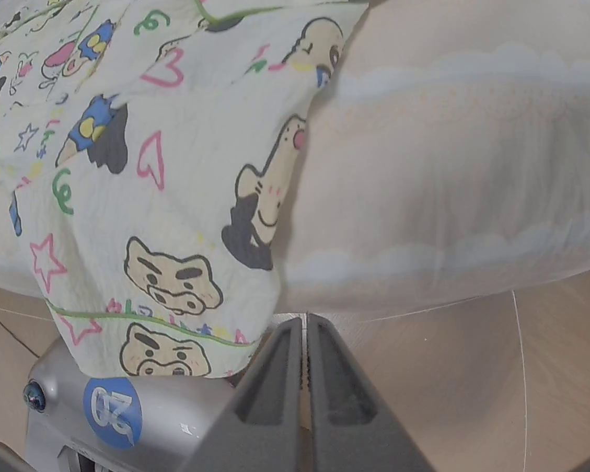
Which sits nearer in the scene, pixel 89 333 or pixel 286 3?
pixel 286 3

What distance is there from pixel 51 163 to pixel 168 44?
0.094 metres

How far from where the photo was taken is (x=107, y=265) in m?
0.116

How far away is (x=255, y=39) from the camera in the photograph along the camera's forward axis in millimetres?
93

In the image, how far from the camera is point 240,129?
0.094m

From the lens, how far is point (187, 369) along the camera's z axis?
0.498 ft

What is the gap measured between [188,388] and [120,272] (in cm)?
22.8

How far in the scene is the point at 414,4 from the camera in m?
0.097

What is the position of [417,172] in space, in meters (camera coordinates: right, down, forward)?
(0.045, -0.022, 0.092)

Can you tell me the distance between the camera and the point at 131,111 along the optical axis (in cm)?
9.9

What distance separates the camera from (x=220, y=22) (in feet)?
0.318

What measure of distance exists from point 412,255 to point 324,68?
3.14 inches

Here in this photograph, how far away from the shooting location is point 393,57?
0.094 m

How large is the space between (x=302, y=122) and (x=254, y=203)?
0.115 ft

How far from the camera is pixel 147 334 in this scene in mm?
137

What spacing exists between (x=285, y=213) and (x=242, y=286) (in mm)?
36

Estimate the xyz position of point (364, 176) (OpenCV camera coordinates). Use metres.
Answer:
(0.025, -0.021, 0.095)

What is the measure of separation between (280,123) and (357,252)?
55 mm

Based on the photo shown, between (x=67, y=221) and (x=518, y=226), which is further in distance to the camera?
(x=67, y=221)

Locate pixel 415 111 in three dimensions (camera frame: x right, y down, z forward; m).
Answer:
(0.047, -0.046, 0.091)

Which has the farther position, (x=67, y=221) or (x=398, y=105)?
(x=67, y=221)
